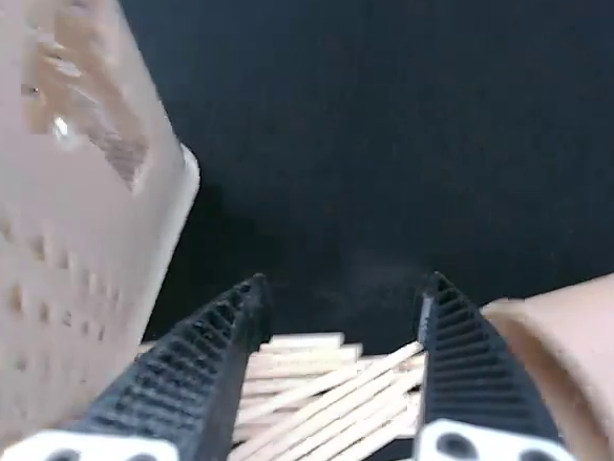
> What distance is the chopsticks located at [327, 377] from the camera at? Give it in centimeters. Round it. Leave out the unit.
21
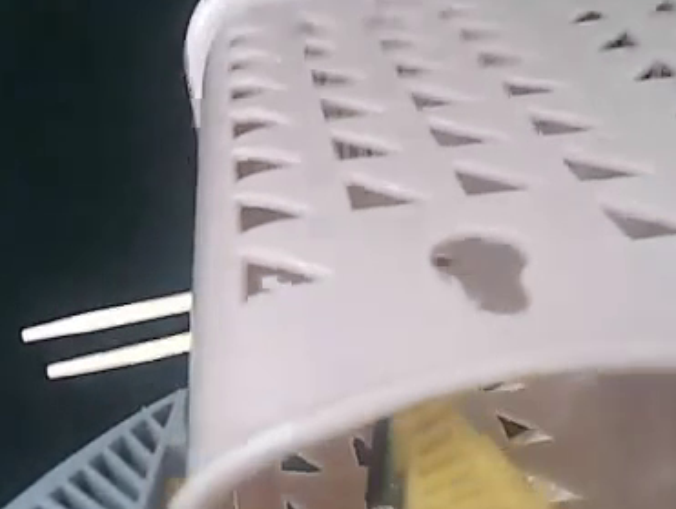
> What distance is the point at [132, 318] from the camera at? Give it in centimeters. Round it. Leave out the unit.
25
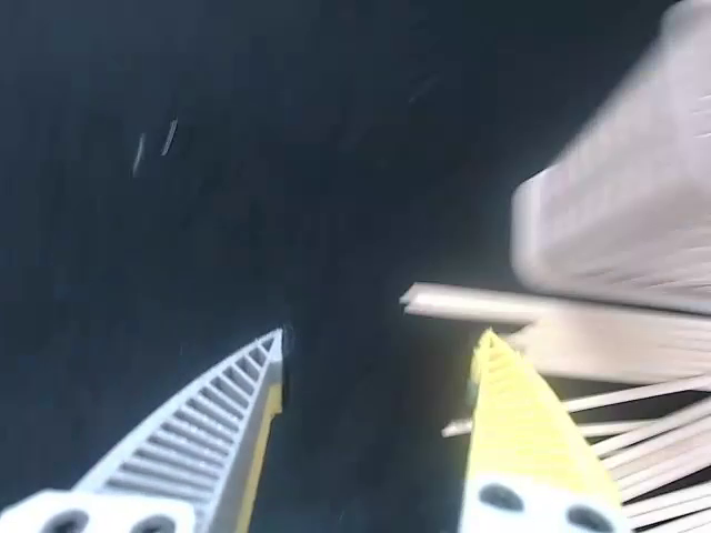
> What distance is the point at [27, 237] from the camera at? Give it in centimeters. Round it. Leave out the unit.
28
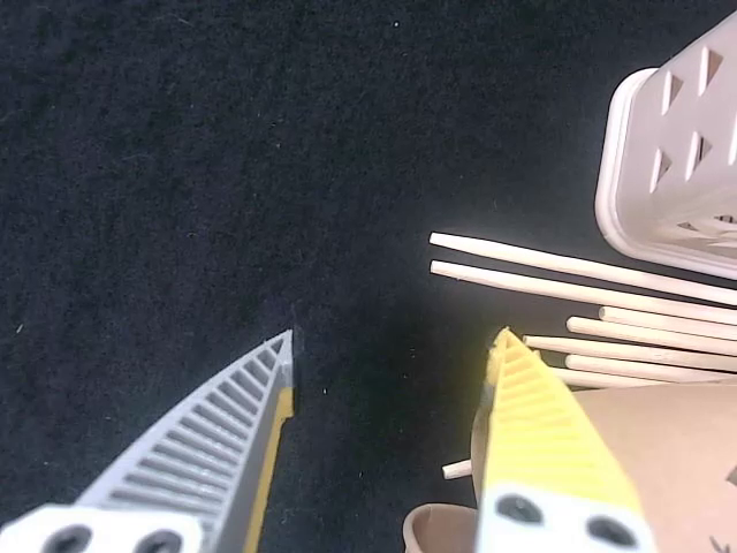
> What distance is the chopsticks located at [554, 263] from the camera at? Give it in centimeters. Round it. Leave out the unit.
19
